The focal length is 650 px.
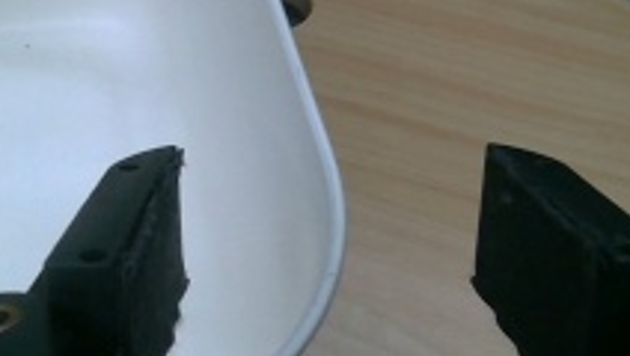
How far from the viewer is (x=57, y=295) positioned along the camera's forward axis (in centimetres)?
6.9

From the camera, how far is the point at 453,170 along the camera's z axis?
11.75 inches

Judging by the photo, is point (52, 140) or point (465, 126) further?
point (465, 126)

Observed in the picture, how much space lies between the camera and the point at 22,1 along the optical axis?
28.7cm

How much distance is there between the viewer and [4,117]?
0.265 m

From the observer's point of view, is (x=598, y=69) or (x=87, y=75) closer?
(x=87, y=75)

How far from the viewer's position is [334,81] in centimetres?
32.3

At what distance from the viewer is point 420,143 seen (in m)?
0.306

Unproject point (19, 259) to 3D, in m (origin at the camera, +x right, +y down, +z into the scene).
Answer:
(-0.108, 0.030, 0.230)

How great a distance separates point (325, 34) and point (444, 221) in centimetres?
12.4

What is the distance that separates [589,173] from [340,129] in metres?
0.118

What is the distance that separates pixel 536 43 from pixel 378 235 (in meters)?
0.163

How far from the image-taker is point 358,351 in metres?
0.242

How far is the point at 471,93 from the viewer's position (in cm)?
33.1

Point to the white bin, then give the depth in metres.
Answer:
[22, 60], 0.282 metres

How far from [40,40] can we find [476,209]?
21.2 cm

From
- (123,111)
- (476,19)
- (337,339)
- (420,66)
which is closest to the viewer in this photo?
(337,339)

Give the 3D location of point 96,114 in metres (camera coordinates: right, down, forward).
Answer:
(-0.093, -0.027, 0.269)
